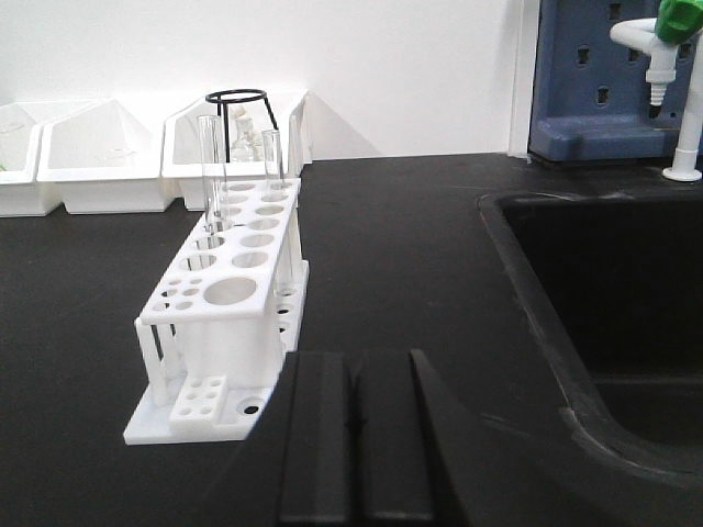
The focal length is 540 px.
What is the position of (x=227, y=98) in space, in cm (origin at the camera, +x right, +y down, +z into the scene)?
(-17.6, -21.1, 77.3)

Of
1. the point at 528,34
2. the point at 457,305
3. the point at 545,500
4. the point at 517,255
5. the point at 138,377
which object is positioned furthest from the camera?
the point at 528,34

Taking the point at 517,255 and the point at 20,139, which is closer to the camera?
the point at 517,255

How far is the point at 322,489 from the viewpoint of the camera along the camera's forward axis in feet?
0.241

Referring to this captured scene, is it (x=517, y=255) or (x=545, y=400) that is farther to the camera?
(x=517, y=255)

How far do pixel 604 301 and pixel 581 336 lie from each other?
0.059 m

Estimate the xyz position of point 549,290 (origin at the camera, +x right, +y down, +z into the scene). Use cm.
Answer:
(26.2, 5.8, 72.2)

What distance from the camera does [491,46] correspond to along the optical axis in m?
0.806

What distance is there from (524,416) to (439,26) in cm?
62.3

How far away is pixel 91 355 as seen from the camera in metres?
0.434

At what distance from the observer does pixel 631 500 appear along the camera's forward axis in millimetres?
288

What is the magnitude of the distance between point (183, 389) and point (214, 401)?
2.5 centimetres

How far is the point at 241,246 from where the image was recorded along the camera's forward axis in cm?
37.3

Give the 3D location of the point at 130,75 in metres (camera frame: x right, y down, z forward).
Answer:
(-0.343, -0.266, 0.847)

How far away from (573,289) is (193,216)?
501mm

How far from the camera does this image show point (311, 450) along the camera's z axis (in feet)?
0.269

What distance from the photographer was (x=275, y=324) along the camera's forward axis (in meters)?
0.357

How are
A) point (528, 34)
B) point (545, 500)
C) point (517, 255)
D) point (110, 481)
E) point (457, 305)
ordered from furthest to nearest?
point (528, 34), point (517, 255), point (457, 305), point (110, 481), point (545, 500)

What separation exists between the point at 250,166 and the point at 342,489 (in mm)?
615

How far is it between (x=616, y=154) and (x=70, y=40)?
31.99 inches

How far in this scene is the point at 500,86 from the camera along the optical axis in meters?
0.830

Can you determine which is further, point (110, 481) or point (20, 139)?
point (20, 139)

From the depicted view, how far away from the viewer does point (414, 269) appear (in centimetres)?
53.5
